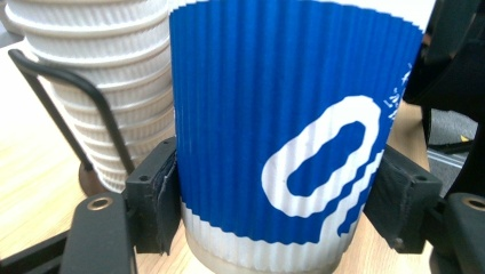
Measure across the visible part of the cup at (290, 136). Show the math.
True size: about 5.5 cm
Edge pixels: (176, 136), (387, 136)
Size in the image = 387 - 176 = 211 px
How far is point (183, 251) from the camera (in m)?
0.188
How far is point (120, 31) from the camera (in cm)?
11.7
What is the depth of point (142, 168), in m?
0.074
